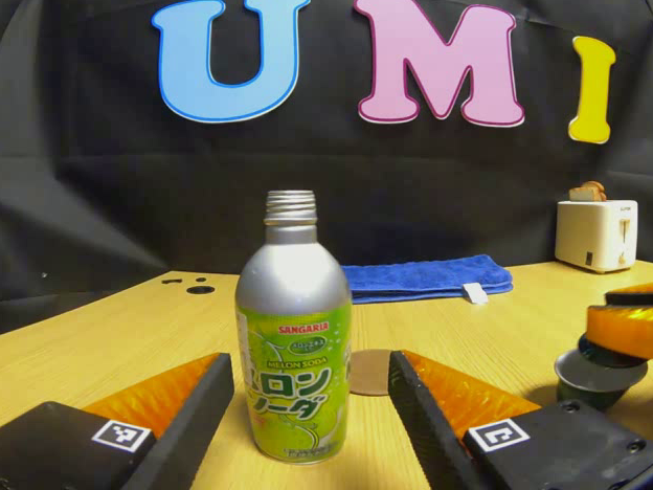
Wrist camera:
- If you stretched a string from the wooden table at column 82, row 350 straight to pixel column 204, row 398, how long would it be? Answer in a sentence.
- They're about 348 mm apart.
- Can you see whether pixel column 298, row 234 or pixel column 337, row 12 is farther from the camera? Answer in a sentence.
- The more distant is pixel column 337, row 12.
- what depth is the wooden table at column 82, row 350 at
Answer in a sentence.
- The depth is 327 mm.
